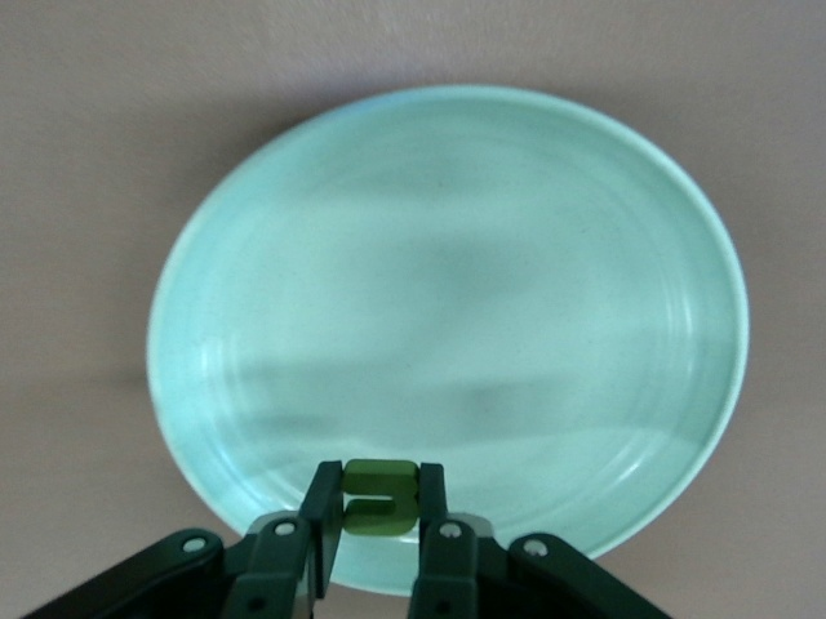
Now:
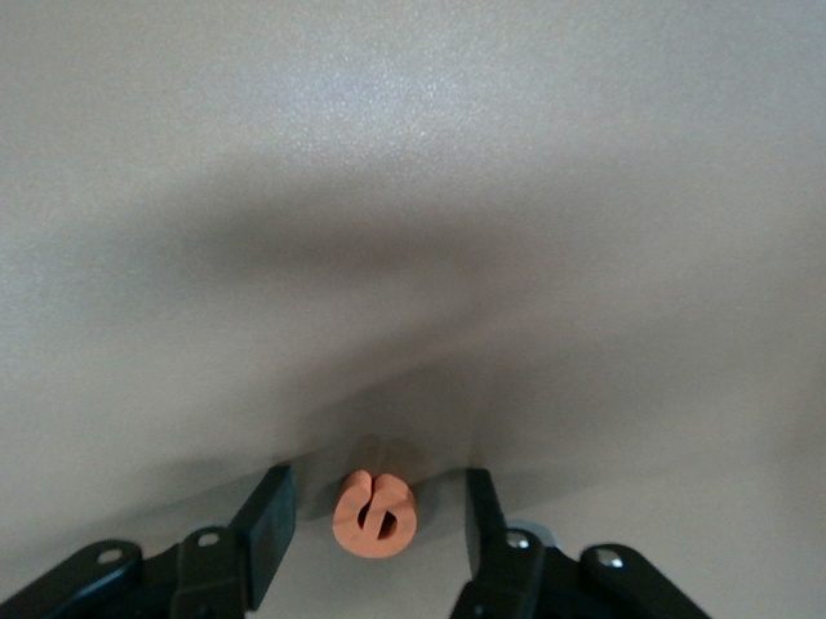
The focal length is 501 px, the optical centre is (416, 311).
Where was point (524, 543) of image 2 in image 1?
on the gripper
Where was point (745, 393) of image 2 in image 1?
[54, 269]
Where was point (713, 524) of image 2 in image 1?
[51, 377]
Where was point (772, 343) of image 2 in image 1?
[70, 229]
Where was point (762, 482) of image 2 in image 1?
[88, 351]
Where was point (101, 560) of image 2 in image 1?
on the gripper
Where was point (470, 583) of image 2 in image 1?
on the gripper
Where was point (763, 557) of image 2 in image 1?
[103, 415]
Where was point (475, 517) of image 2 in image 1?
on the gripper
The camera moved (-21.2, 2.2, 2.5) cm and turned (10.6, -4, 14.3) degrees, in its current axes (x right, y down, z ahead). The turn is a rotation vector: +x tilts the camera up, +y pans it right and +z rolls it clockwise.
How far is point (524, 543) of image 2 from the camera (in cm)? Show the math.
Match in image 1: it moves with the camera, so can't triangulate
Depth by eye ≈ 11.2 cm
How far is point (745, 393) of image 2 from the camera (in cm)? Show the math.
Match in image 1: (54, 269)
Lens distortion: small
Without the rotation = (54, 269) rotated by (-10.6, 4, -14.3) degrees = (111, 445)
Shift in x = 111 − 745 = -634 px
Pixels from centre = 111 − 416 = -305 px
Depth = (focal length × move right − pixels from centre × move ahead) ÷ shift = (501 × (-21.2) − (-305) × 2.5) ÷ (-634) = (-10621.2 − (-762.5)) ÷ (-634) = -9858.7 ÷ (-634) = 15.6 cm
